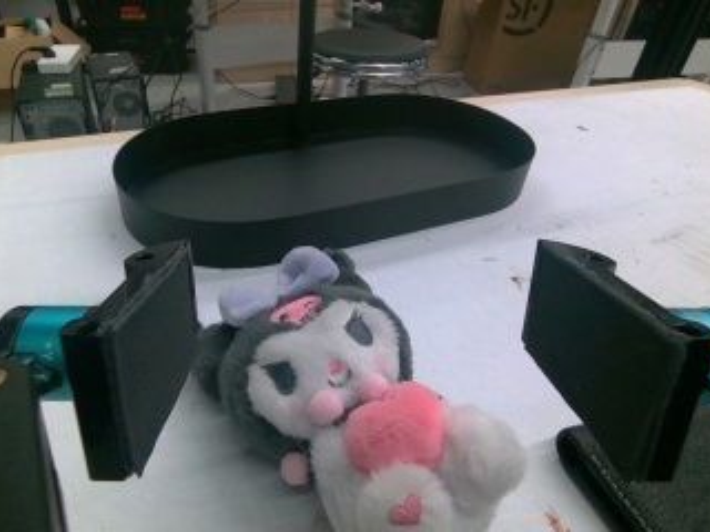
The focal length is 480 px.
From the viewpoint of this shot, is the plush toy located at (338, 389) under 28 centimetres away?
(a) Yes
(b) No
(a)
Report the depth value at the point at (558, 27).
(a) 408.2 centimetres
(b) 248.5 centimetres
(b)
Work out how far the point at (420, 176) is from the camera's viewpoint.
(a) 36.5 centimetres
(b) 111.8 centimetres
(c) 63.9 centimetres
(a)
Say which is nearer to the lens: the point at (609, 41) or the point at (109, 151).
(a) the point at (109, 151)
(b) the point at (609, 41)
(a)
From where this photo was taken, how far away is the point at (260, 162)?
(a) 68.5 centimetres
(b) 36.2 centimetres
(b)
